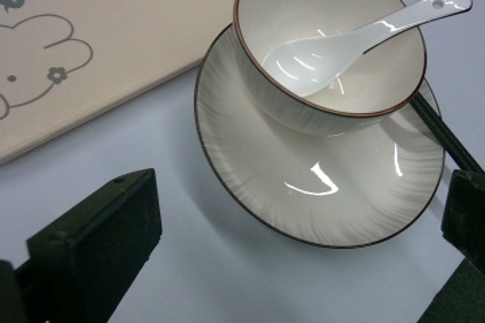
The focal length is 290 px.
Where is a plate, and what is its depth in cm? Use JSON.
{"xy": [338, 190], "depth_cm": 20.8}
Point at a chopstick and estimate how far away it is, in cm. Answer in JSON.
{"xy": [431, 119], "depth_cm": 21.6}
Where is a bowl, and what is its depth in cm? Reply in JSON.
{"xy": [376, 86], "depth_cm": 20.8}
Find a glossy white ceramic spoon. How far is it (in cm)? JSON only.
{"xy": [306, 62], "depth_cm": 20.2}
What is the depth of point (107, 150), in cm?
18.3
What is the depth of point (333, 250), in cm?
20.0
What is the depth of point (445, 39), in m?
0.296
